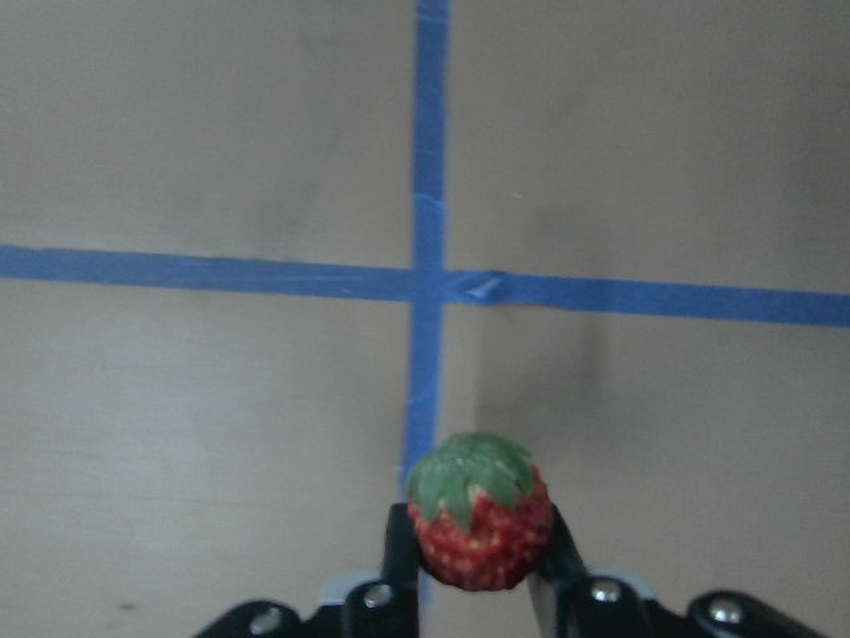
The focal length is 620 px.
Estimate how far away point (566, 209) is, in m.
0.185
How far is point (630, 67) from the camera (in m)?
0.180
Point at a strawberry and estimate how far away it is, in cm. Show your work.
Pixel: (480, 505)
Edges: (460, 435), (502, 589)
Apparent span = √((502 − 460)² + (589 − 435)²) = 160 px
Physical span ≈ 3.8 cm
Depth = focal length × physical span / apparent span = 620 × 3.8 / 160 = 14.7 cm
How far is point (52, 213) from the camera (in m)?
0.187
